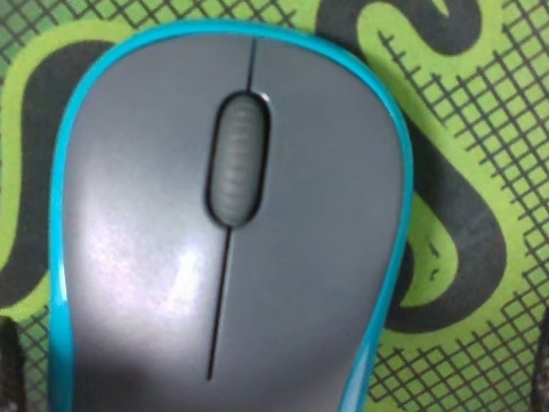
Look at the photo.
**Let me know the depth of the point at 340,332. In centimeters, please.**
11.3 centimeters

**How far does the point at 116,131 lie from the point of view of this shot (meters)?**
0.109 meters

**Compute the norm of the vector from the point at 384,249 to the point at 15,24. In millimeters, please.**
75 millimeters

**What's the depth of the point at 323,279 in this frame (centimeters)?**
11.1 centimeters

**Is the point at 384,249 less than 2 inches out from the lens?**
no

